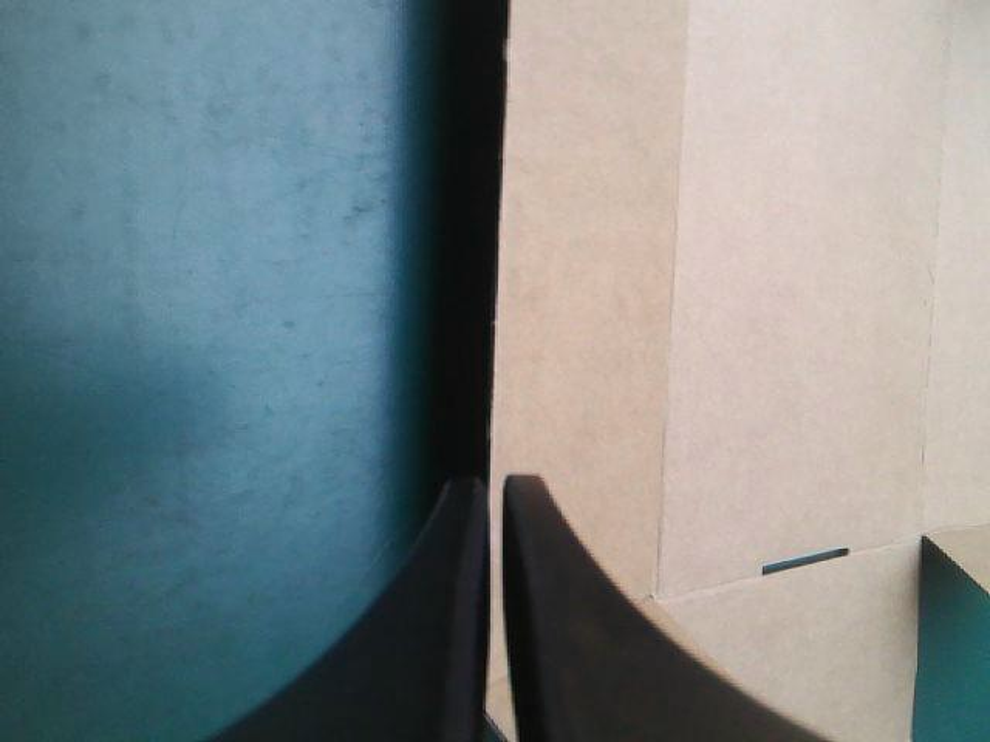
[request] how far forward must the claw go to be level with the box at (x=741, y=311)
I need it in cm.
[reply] 18.4 cm
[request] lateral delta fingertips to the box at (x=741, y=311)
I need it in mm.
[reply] 100 mm to the right
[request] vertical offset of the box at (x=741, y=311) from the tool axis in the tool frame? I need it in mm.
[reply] 27 mm down
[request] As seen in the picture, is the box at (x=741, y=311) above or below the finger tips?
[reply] above
